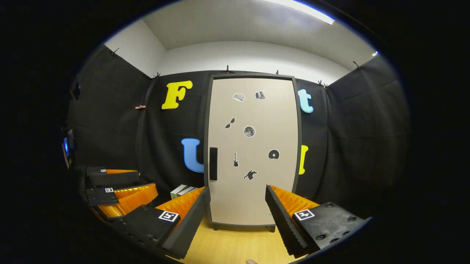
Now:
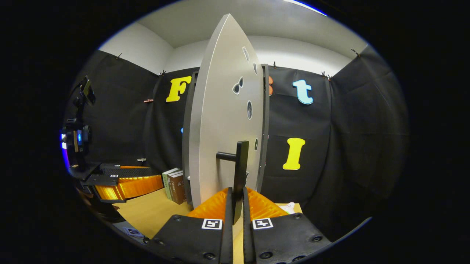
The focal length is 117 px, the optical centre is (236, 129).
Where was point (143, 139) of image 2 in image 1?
[137, 151]
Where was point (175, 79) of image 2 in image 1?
[172, 84]
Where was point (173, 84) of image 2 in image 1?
[170, 89]
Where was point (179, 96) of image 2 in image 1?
[177, 103]
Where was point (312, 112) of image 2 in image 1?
[312, 119]
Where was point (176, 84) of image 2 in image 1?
[173, 89]
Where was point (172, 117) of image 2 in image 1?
[168, 126]
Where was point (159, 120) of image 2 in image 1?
[155, 130]
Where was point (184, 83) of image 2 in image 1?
[183, 88]
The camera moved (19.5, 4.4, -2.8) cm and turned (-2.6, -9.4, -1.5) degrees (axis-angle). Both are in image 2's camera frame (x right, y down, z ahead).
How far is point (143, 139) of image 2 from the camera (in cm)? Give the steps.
Match in image 1: (137, 151)
Lens distortion: too large to triangulate
Estimated depth ≈ 89.2 cm
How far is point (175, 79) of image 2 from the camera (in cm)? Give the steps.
Match in image 1: (172, 84)
Lens distortion: too large to triangulate
Estimated depth ≈ 95.4 cm
